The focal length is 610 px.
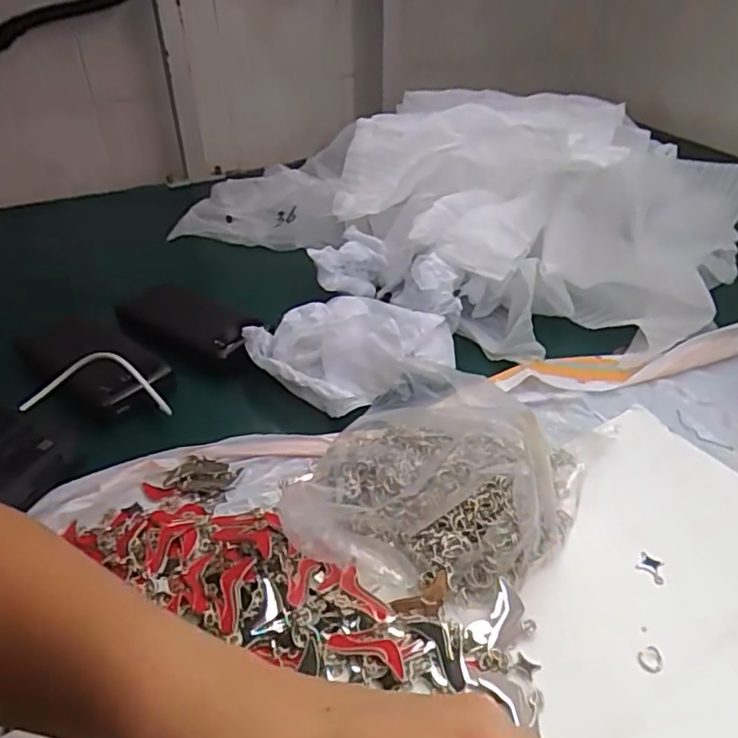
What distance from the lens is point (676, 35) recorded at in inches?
50.18

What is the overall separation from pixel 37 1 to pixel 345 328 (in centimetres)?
67.6

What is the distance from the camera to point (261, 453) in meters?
0.481

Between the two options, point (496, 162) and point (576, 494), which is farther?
point (496, 162)

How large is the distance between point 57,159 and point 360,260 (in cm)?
60.4

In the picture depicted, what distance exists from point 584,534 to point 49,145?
3.095 ft

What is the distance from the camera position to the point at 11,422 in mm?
463

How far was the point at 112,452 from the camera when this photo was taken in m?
0.482

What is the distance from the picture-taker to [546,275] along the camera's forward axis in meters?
0.587

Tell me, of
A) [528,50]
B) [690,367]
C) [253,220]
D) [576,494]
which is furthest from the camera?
[528,50]

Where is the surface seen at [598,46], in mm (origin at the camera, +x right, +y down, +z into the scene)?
(498, -701, 1315)

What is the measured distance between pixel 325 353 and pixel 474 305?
18.0 cm

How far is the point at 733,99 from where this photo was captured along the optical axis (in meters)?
1.178

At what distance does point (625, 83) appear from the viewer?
1350 mm

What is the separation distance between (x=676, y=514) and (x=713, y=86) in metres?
1.109

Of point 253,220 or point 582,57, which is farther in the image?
point 582,57

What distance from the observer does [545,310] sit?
61.7 centimetres

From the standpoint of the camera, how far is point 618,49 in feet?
4.288

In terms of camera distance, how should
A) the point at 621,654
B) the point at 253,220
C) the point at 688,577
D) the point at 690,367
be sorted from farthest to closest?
the point at 253,220 > the point at 690,367 > the point at 688,577 > the point at 621,654

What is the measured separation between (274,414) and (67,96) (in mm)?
727

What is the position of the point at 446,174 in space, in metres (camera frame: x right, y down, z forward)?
(0.078, -0.196, 0.613)

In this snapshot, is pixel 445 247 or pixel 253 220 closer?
pixel 445 247

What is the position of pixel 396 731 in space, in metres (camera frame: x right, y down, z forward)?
(0.007, 0.094, 0.160)
